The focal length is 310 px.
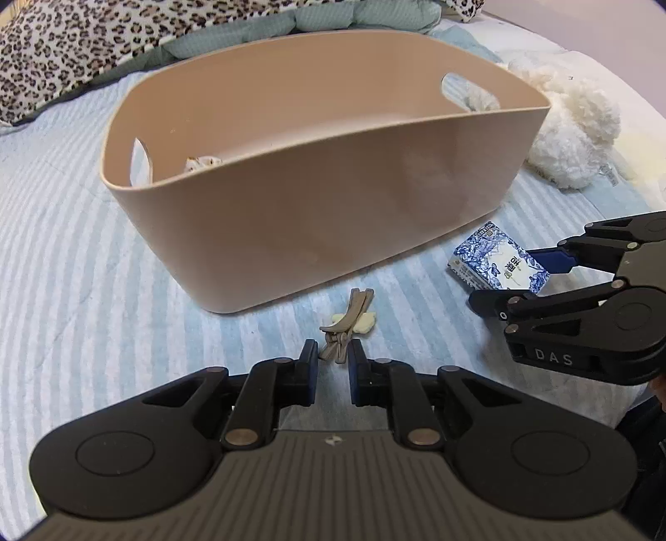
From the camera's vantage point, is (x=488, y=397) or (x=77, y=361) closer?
(x=488, y=397)

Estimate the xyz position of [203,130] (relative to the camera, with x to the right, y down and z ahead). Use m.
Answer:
(-0.123, -0.133, 0.254)

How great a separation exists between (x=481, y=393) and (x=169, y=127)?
0.962 ft

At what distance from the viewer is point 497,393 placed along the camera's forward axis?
0.07 metres

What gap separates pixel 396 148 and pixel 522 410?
109 mm

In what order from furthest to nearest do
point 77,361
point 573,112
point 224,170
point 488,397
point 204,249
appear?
point 573,112 → point 77,361 → point 204,249 → point 224,170 → point 488,397

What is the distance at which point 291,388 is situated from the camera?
9.0cm

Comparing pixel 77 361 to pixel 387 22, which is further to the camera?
pixel 387 22

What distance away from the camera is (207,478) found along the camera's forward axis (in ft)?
0.15

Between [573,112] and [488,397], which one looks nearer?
[488,397]

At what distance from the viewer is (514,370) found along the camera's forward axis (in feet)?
0.58

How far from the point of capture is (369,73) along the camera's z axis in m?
0.28

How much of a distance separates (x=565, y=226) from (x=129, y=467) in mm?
360

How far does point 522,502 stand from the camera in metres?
0.04

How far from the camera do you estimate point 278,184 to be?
114 mm

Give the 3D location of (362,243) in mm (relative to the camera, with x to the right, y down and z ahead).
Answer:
(16, -16, 177)

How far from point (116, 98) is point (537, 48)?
0.97m

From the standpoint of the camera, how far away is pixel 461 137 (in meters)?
0.14

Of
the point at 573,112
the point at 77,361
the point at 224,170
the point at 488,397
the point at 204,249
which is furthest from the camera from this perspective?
the point at 573,112

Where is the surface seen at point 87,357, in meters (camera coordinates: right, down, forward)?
(-0.171, 0.060, 0.159)

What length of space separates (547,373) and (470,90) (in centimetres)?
39.1

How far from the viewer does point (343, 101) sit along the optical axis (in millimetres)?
299

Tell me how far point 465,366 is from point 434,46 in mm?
299
